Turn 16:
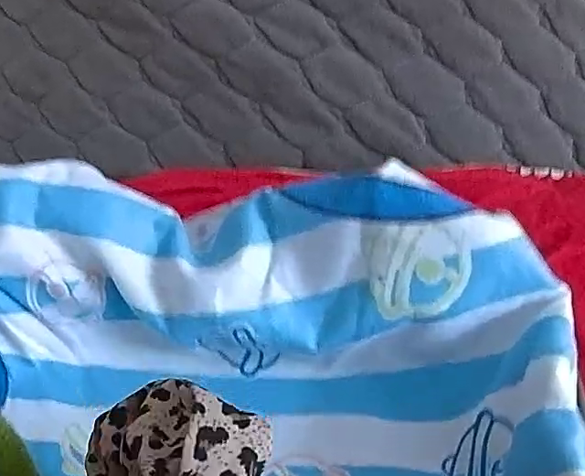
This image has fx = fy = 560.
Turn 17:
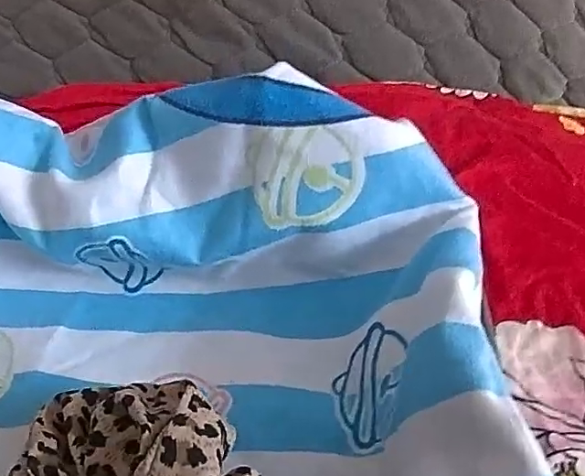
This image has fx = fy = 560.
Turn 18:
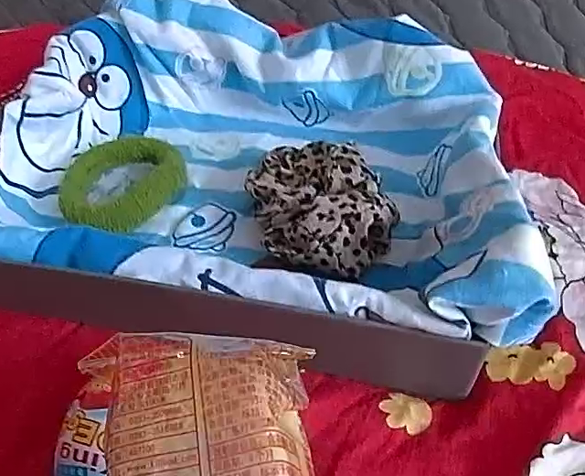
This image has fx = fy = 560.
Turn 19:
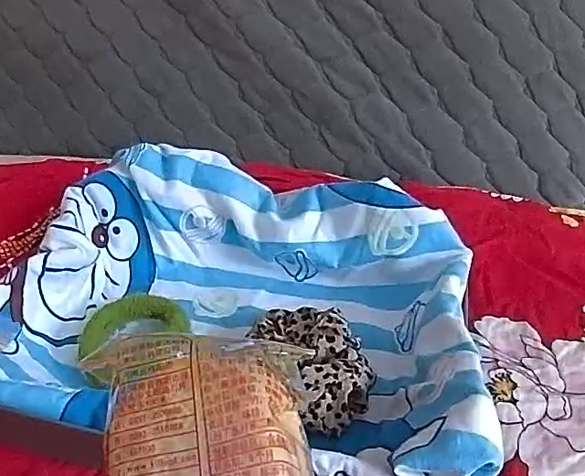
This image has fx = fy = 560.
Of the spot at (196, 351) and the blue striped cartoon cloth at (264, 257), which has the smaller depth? the spot at (196, 351)
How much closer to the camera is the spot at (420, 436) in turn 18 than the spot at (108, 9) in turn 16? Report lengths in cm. 22.0 centimeters
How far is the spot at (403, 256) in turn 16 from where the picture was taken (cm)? roughly 19.0 centimeters
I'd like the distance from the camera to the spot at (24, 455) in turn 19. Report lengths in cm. roughly 28.4 centimeters
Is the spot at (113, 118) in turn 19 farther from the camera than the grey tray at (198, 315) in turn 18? yes
